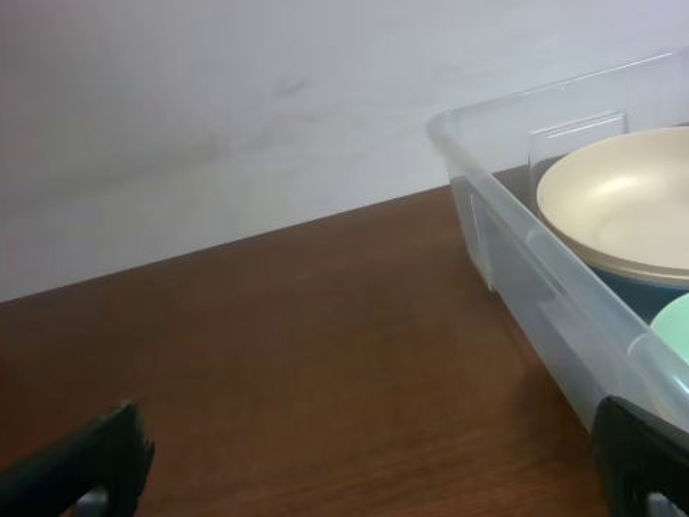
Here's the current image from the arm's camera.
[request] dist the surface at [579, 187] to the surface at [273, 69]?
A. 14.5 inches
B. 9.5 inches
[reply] A
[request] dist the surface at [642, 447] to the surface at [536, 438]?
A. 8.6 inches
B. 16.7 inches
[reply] A
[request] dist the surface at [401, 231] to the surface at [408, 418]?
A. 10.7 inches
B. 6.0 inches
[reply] A
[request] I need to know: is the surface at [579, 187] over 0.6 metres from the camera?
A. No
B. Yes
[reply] A
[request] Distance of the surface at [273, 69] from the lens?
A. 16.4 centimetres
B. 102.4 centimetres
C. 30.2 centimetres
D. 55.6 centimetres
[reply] D
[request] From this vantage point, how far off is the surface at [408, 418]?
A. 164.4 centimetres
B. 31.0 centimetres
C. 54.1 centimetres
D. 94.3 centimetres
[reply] B
